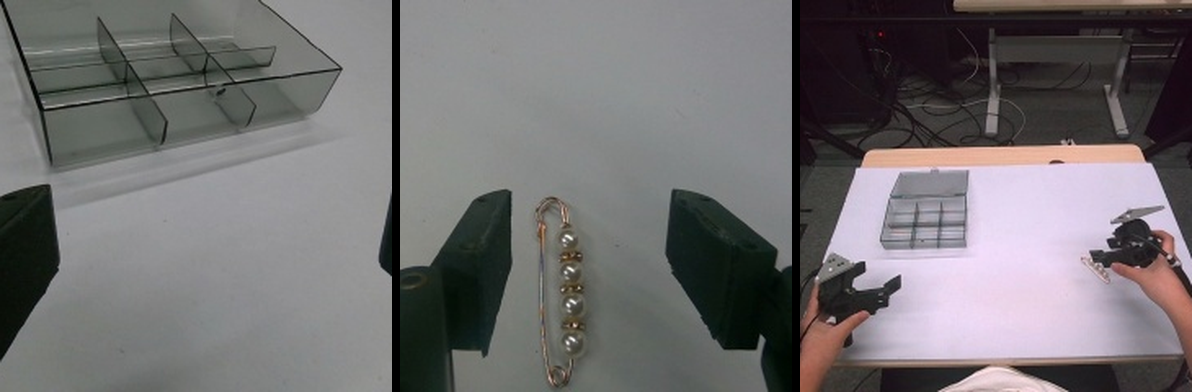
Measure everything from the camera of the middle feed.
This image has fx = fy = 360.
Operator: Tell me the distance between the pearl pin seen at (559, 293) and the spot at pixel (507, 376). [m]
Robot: It comes to 0.038 meters.
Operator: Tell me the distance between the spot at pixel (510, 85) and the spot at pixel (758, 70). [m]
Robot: It comes to 0.133 meters.
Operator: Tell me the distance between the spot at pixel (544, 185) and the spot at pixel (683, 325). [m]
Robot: It comes to 0.086 meters.
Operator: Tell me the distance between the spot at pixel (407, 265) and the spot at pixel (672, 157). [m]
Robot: It comes to 0.133 meters.
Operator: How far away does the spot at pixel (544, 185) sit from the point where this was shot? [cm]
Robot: It's roughly 16.9 centimeters from the lens.
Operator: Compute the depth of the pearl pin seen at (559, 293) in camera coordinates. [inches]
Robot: 5.9 inches from the camera.
